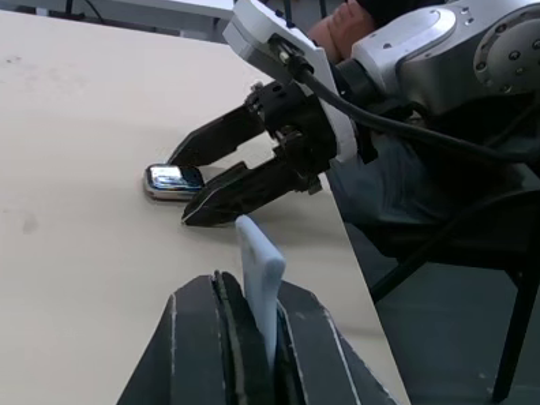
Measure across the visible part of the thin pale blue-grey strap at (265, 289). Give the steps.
Real size: about 1.8 cm
Edges: (258, 227), (274, 356)
Size in the image = sqrt((274 - 258)^2 + (356 - 227)^2) = 130 px
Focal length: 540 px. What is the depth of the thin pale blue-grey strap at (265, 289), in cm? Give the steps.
Distance from the camera = focal length * real size / size in the image = 540 * 1.8 / 130 = 7.5 cm
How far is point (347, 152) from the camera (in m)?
0.309
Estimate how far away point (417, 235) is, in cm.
93.7
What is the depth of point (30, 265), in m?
0.279
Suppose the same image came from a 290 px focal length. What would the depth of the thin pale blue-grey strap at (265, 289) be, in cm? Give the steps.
Distance from the camera = focal length * real size / size in the image = 290 * 1.8 / 130 = 4.0 cm
